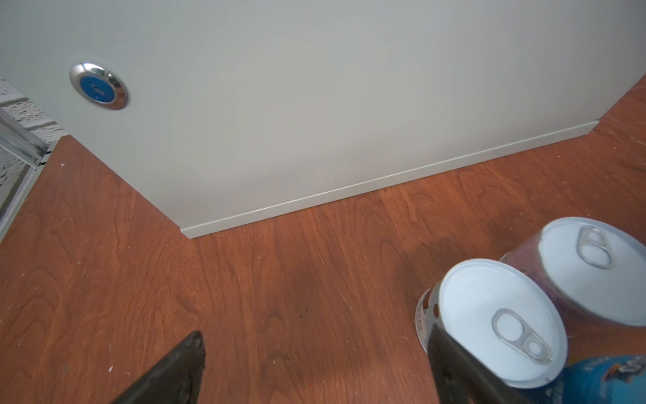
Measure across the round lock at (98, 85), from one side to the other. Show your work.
Real span ~ 2.3 cm
Opposite edges: (90, 101), (107, 70)
Span in pixels = sqrt((107 - 90)**2 + (101 - 70)**2) = 35 px
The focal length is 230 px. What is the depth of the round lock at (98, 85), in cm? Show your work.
Distance = focal length * real span / span in pixels = 230 * 2.3 / 35 = 15.1 cm
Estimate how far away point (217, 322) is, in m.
0.23
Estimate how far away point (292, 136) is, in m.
0.20
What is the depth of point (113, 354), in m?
0.23
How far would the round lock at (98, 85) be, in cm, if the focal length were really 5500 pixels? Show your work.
Distance = focal length * real span / span in pixels = 5500 * 2.3 / 35 = 361.4 cm
